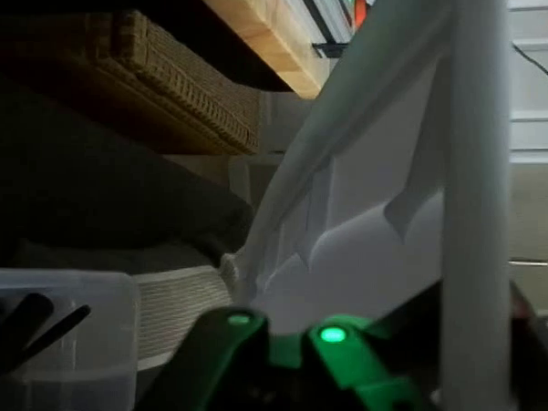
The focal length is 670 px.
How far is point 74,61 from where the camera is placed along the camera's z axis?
1032 millimetres

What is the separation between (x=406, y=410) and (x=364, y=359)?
0.068 ft

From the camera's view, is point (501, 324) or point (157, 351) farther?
point (157, 351)

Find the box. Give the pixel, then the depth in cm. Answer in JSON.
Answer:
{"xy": [107, 324], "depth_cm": 61.9}

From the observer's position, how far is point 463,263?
12.2cm

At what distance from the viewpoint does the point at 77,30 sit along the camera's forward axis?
102.3 cm

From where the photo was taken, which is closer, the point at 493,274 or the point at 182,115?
the point at 493,274

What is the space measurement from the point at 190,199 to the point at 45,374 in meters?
0.497

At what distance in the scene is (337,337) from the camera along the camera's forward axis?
11.9 centimetres

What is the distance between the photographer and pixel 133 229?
894 millimetres

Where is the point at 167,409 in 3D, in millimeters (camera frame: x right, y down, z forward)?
(-16, 31, 102)

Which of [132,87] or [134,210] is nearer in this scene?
[134,210]

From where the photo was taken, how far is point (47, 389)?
0.628m

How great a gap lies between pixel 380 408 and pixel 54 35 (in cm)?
103.2

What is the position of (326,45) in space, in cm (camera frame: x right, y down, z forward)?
(5.1, -15.3, 64.0)

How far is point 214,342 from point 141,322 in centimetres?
56.9

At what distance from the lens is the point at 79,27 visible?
1.022 m

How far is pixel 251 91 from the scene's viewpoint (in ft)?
5.137
